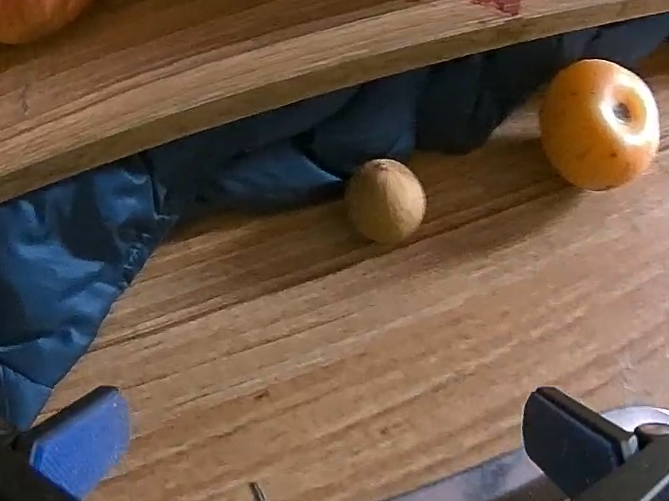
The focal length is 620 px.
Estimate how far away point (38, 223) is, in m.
0.169
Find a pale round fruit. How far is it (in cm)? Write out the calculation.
Pixel: (387, 201)
Opposite edges: (355, 172), (414, 231)
Size in pixels = √((414 - 355)² + (231 - 172)²) = 83 px
Physical size ≈ 2.7 cm
Depth = focal length · physical size / size in pixels = 620 · 2.7 / 83 = 20.2 cm
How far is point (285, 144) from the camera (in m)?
0.201
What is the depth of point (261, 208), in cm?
21.4
